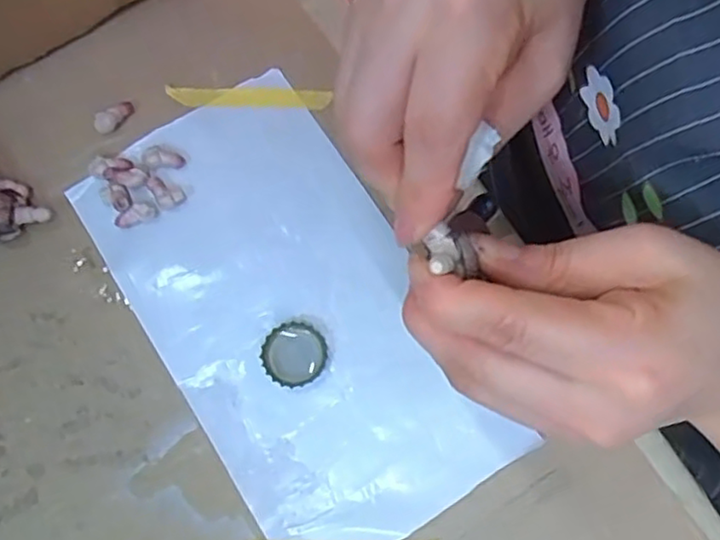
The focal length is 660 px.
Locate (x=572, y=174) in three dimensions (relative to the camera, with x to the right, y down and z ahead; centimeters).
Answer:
(10.5, -4.8, 32.8)

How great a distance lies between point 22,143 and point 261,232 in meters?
0.127

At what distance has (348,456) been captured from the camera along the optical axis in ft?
0.938

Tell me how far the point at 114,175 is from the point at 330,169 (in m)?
0.101

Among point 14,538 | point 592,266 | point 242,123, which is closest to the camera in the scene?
point 592,266

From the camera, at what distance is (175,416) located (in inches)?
11.45

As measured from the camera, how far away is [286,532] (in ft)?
0.908

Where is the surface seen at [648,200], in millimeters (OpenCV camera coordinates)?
(116, -28, 266)

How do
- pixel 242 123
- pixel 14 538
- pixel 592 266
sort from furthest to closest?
pixel 242 123, pixel 14 538, pixel 592 266

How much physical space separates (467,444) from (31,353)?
0.197 meters

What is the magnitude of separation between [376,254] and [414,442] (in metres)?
0.086

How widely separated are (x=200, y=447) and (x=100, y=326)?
2.84 inches

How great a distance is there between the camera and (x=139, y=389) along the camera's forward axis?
293 millimetres

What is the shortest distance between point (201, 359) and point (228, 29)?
0.570 ft

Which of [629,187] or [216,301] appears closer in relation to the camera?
[629,187]

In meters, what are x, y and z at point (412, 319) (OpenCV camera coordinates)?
(0.018, 0.017, 0.222)

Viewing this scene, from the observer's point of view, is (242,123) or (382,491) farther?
(242,123)

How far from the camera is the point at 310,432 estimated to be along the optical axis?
11.36 inches

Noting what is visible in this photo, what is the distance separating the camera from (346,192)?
1.030 ft

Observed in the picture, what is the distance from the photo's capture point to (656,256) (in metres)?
0.211

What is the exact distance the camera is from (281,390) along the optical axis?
0.953 ft

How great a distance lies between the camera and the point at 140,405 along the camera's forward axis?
0.292 metres
